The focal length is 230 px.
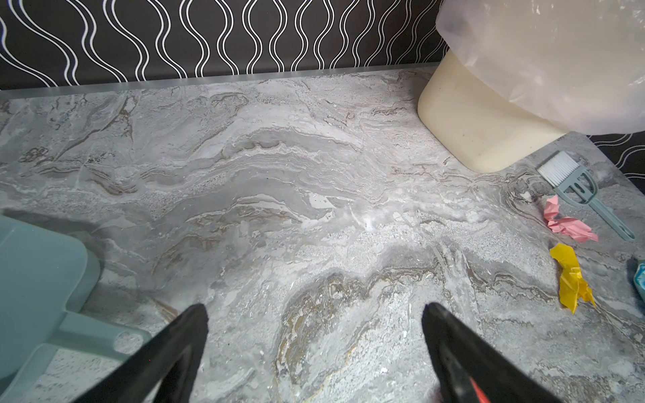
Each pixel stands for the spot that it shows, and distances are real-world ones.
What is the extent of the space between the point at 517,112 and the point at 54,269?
52.8cm

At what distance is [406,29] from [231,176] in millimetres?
435

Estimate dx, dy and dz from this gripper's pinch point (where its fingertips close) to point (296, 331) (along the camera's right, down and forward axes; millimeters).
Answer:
(-20, 82, 132)

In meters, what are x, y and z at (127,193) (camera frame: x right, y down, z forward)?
(-0.213, 0.004, 0.253)

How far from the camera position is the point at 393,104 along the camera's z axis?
413 mm

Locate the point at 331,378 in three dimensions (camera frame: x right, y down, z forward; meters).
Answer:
(0.014, 0.168, 0.215)

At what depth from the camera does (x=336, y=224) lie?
286mm

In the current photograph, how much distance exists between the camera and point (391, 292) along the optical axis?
10.31 inches

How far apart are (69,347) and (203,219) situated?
0.432 ft

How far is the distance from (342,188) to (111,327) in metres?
0.260

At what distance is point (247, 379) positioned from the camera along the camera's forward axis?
0.202 meters

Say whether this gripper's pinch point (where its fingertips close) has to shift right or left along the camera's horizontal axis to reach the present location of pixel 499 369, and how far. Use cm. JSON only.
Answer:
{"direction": "right", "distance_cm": 4.9}

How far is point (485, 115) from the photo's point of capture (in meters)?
0.316

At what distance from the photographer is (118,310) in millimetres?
206

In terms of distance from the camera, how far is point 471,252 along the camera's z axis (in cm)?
30.7

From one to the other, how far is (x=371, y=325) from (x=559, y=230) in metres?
0.344

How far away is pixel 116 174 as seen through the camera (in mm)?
259

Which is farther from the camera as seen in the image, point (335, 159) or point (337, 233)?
point (335, 159)

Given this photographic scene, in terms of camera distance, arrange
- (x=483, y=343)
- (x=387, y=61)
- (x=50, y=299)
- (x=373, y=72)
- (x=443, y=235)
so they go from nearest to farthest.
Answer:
(x=483, y=343) → (x=50, y=299) → (x=443, y=235) → (x=373, y=72) → (x=387, y=61)

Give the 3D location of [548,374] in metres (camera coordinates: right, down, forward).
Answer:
(0.261, 0.196, 0.256)

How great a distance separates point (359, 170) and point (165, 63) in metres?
0.331

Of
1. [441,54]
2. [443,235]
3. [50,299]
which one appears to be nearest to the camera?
[50,299]

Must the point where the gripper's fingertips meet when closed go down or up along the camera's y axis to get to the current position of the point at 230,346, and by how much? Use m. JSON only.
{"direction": "down", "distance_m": 0.085}

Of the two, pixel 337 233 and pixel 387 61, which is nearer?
pixel 337 233

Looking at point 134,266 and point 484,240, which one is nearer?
point 134,266

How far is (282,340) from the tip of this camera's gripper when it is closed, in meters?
0.157

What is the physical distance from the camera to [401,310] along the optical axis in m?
0.255
